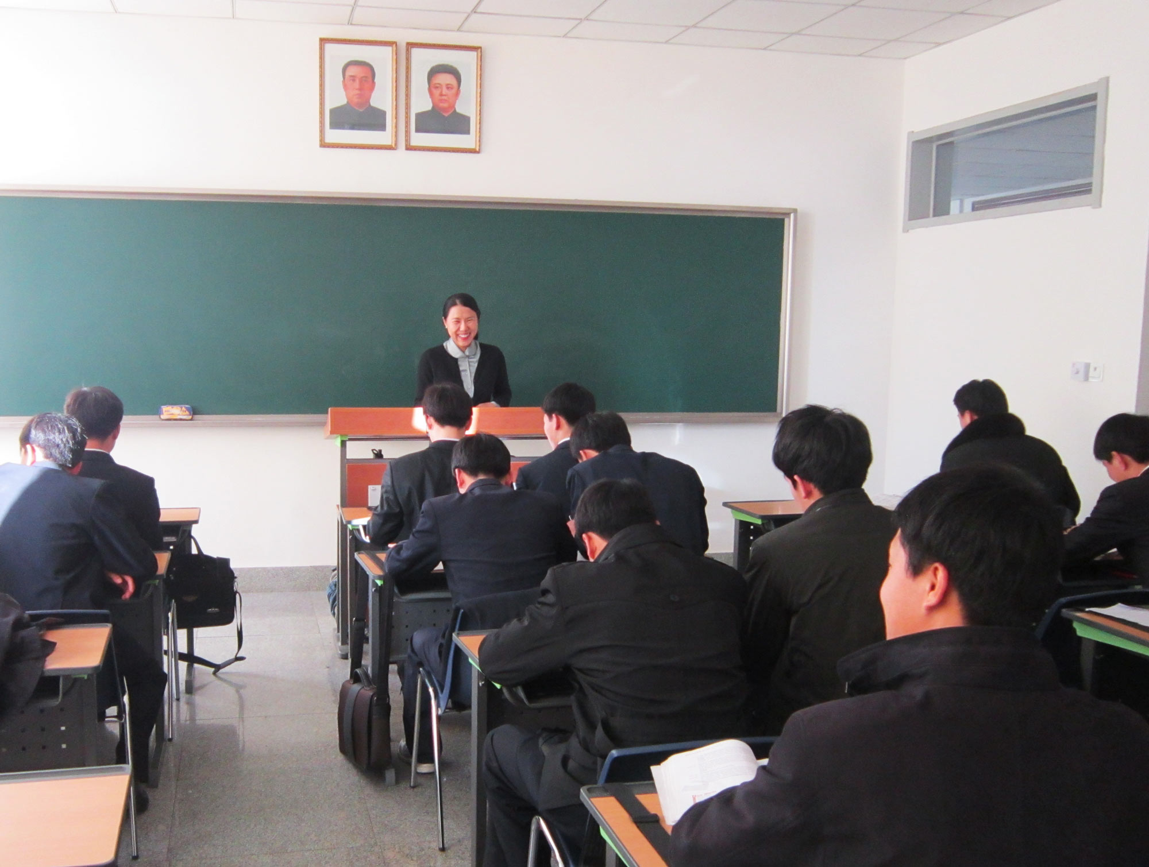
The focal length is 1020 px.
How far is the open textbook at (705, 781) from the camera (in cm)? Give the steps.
Endpoints: (663, 817), (765, 758)
Actual span: about 16.8 cm
Span in pixels = sqrt((765 - 663)^2 + (817 - 758)^2) = 118 px
Distance = focal length * actual span / span in pixels = 1020 * 16.8 / 118 = 145.2 cm
